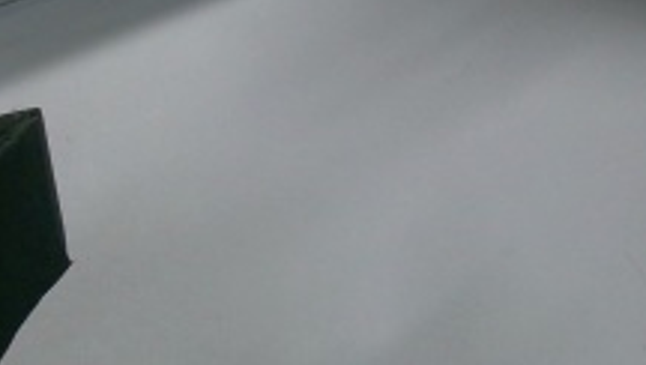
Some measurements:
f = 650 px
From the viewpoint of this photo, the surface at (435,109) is 22cm away.
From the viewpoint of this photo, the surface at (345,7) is 25cm away.
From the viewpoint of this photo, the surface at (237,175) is 19cm away.
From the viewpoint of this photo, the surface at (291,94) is 22cm away.
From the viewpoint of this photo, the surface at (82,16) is 24cm away.
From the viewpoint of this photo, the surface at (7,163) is 8cm away.
